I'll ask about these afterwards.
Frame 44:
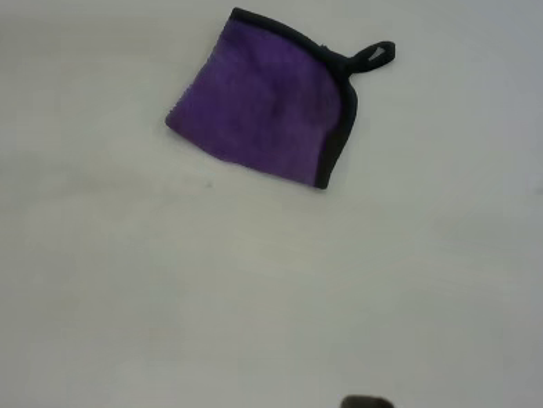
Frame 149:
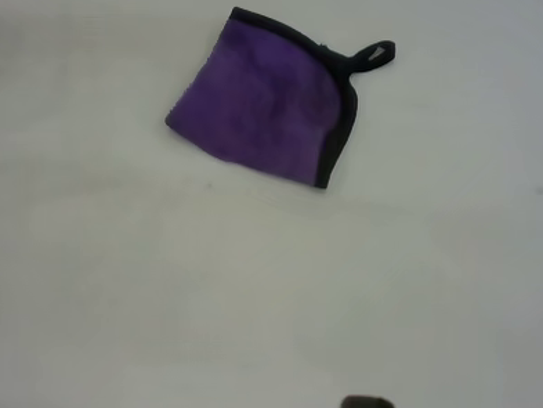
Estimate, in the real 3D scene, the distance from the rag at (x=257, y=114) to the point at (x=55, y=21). approximately 17.3 centimetres
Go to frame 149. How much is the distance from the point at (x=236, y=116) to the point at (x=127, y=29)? approximately 11.7 centimetres
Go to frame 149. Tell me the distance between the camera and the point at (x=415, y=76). approximately 62.0 centimetres
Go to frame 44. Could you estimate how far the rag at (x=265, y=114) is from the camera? approximately 58.5 centimetres
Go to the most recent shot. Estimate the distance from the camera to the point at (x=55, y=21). approximately 62.6 centimetres
